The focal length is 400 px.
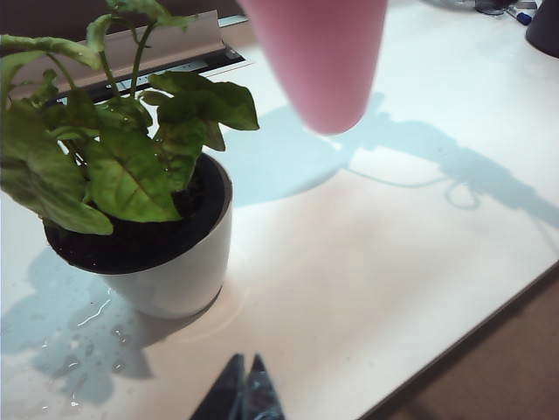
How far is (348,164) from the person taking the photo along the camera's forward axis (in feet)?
1.762

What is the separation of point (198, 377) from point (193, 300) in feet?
0.215

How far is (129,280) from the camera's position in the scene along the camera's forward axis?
27.9 centimetres

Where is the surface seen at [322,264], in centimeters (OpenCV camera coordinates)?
(3.9, 5.8, 42.6)

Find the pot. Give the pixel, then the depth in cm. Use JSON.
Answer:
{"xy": [188, 280], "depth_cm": 31.3}

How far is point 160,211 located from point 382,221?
1.022ft

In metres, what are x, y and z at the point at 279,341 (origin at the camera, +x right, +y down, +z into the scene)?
(-0.007, 0.121, 0.368)

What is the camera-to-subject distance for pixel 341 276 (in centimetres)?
41.6

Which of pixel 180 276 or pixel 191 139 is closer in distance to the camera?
pixel 191 139

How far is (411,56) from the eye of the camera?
0.746 meters

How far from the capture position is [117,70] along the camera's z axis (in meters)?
0.686

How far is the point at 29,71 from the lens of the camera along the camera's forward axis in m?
0.618

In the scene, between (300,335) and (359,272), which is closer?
(300,335)

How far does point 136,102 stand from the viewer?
250 millimetres

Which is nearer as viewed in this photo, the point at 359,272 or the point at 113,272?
the point at 113,272

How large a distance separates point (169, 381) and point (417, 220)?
318 millimetres

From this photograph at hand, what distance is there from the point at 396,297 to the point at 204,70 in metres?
0.512

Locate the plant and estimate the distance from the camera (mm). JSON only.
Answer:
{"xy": [132, 167], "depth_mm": 216}

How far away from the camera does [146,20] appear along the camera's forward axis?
70.9 centimetres
